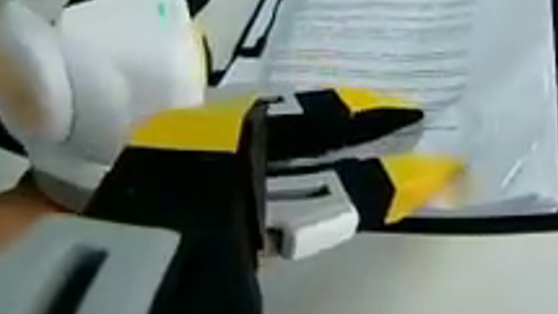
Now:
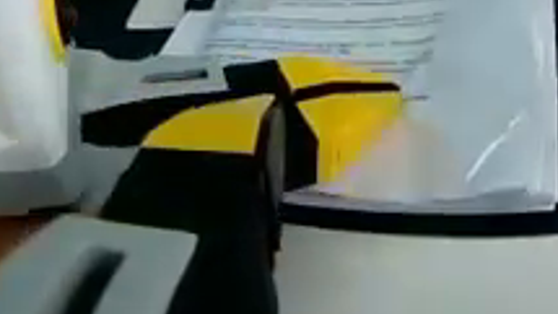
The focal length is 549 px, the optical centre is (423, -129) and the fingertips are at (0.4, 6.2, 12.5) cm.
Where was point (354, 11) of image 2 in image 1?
[392, 65]
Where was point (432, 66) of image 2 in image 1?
[462, 106]
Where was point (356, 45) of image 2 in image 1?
[397, 91]
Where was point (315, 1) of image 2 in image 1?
[357, 55]
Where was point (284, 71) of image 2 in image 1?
[342, 98]
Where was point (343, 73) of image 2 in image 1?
[394, 109]
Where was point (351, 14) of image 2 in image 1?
[390, 67]
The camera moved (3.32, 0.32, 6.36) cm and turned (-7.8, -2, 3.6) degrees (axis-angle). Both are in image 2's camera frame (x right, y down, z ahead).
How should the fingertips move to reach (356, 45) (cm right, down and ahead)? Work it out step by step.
Match in image 1: (397, 91)
Lens distortion: large, but it has little effect on this depth
Without the rotation = (397, 91) rotated by (7.8, 2, -3.6) degrees = (428, 9)
Shift in x = 428 - 356 = 72 px
Pixels from centre = 428 - 423 = 5 px
Depth = (focal length * move right - pixels from centre * move ahead) / shift = (549 * 3.32 - 5 * 6.36) / 72 = (1822.68 - 31.8) / 72 = 1790.88 / 72 = 24.9 cm
Right of the camera ~ -3.2 cm
Down from the camera ~ 8.2 cm
Offset = (right, down, depth) - fingertips = (-3.2, 8.2, 24.9) - (0.4, 6.2, 12.5) = (-3.6, 2.0, 12.4) cm
Would closing now pinch that exact spot? no
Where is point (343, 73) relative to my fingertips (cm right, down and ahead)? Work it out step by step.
Match in image 1: (394, 109)
Lens distortion: large, but it has little effect on this depth
Without the rotation = (394, 109) rotated by (7.8, 2, -3.6) degrees = (426, 25)
Shift in x = 426 - 343 = 83 px
Pixels from centre = 426 - 423 = 3 px
Depth = (focal length * move right - pixels from centre * move ahead) / shift = (549 * 3.32 - 3 * 6.36) / 83 = (1822.68 - 19.08) / 83 = 1803.6 / 83 = 21.7 cm
Right of the camera ~ -3.3 cm
Down from the camera ~ 8.5 cm
Offset = (right, down, depth) - fingertips = (-3.3, 8.5, 21.7) - (0.4, 6.2, 12.5) = (-3.7, 2.3, 9.2) cm
Would closing now pinch that exact spot? no
